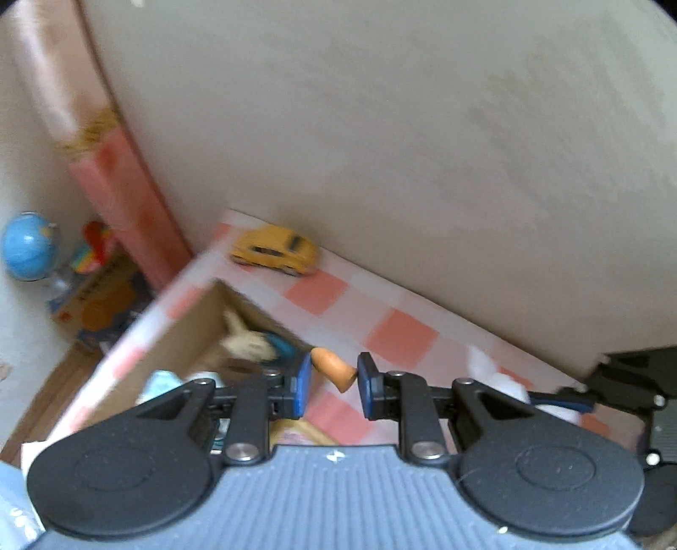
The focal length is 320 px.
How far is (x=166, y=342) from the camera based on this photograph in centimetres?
26.9

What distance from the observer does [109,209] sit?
0.581m

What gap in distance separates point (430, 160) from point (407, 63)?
0.077 m

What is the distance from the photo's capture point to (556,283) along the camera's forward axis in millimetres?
213

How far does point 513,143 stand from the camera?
165 millimetres

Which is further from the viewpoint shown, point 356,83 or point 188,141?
point 188,141

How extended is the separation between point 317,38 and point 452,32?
10.6 centimetres

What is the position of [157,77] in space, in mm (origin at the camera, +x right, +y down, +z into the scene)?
(-265, -308, 339)

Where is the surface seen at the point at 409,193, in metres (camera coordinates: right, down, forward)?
(0.063, -0.077, 0.255)

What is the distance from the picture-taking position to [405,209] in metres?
0.271

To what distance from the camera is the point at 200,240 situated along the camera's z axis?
72.1cm

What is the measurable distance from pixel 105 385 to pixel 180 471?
37.5cm

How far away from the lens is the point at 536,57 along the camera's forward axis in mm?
114

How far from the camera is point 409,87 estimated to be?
0.597ft

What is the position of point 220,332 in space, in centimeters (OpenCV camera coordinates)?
(-12.3, 5.2, 32.1)

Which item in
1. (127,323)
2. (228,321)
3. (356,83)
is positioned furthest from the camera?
(127,323)

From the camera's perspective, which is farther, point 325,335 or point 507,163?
point 325,335

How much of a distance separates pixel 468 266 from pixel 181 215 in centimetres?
67.0

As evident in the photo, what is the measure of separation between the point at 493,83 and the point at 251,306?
0.255 m

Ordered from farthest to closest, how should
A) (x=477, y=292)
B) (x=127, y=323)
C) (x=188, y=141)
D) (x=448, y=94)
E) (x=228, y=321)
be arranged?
(x=127, y=323) → (x=188, y=141) → (x=228, y=321) → (x=477, y=292) → (x=448, y=94)

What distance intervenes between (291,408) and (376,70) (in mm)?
216

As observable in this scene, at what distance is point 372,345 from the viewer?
12.07 inches

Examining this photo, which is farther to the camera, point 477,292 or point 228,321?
point 228,321
